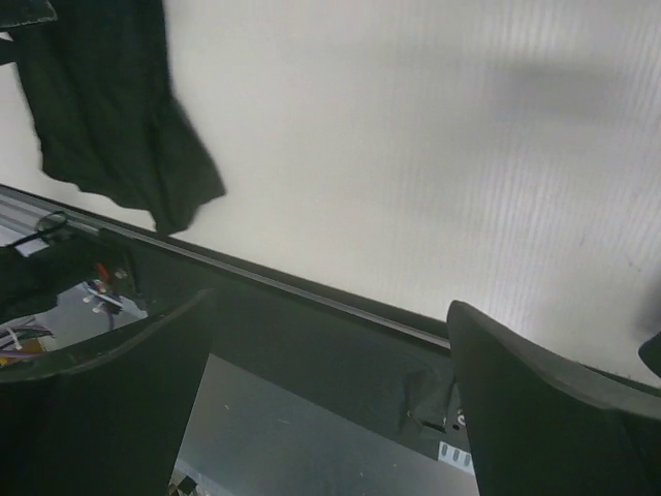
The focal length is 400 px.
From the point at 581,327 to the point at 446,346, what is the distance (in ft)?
0.328

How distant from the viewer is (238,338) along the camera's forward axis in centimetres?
45.8

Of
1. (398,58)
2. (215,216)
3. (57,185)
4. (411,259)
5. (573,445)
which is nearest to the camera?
(573,445)

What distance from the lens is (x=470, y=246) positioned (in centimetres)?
28.2

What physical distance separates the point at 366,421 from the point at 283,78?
1.100 feet

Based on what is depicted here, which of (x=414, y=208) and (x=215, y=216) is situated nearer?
(x=414, y=208)

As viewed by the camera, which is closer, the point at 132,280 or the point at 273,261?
the point at 273,261

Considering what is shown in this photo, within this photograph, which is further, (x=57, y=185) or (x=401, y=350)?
(x=57, y=185)

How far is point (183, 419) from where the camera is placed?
0.120 meters

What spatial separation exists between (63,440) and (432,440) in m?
0.374

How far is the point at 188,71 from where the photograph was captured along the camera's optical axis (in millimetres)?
328

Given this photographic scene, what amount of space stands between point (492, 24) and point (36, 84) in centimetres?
38.0

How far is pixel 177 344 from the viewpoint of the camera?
11.1 cm

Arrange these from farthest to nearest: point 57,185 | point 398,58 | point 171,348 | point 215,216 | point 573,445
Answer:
point 57,185
point 215,216
point 398,58
point 171,348
point 573,445

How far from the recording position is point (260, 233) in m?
0.373

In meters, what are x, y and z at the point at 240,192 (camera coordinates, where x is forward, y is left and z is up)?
(0.362, 0.082, 0.055)

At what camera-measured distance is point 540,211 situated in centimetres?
24.9

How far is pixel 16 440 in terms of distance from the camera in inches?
2.37

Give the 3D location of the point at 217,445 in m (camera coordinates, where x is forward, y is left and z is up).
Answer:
(0.629, 0.180, -0.302)

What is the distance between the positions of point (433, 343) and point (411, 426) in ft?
0.347

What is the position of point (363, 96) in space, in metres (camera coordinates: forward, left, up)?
(0.269, -0.021, 0.105)

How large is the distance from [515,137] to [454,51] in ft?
0.203

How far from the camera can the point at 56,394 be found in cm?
6.7
